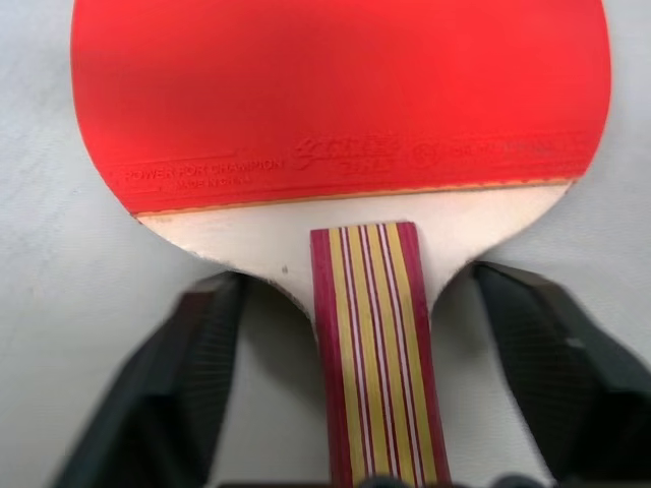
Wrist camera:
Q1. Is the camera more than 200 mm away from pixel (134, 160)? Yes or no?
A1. No.

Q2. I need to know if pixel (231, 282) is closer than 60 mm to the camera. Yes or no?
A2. No.

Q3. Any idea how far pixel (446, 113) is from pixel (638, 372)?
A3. About 72 mm.

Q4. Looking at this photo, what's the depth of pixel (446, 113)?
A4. About 105 mm.

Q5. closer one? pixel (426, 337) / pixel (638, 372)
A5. Pixel (638, 372).

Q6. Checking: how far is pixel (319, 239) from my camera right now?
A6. About 94 mm.

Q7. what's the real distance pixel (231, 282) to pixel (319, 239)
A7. About 23 mm.

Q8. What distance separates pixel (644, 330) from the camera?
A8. About 111 mm.

